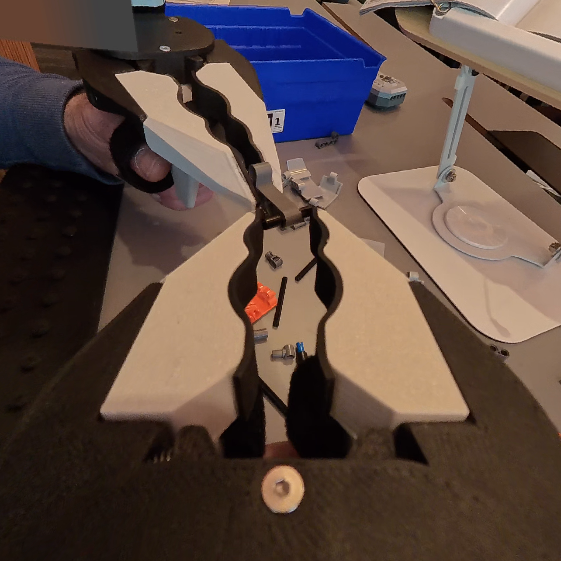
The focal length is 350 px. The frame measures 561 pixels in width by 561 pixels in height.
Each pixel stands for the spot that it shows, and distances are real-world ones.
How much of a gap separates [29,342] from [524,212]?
480 millimetres

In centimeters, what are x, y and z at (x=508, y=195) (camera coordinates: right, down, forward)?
(27.8, -10.6, 41.4)

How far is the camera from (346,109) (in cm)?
42.5

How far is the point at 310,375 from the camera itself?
0.778 ft

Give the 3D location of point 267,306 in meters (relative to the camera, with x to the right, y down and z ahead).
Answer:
(-0.009, 0.018, 0.272)

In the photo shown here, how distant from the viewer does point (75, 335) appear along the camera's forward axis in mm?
228

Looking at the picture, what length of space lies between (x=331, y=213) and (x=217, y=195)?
119 mm

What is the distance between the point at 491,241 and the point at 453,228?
0.122 ft

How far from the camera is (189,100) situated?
0.20 metres

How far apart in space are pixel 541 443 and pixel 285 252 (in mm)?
262

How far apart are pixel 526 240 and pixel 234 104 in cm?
32.9

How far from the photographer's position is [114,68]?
17.3 centimetres

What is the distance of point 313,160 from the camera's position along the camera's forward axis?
1.367ft

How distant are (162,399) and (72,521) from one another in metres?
0.02

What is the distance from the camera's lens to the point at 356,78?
1.280 feet

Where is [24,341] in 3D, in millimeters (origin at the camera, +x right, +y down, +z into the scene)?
(-152, 35, 218)

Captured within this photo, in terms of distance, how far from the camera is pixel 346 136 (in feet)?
1.52

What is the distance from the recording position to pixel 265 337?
0.845 ft
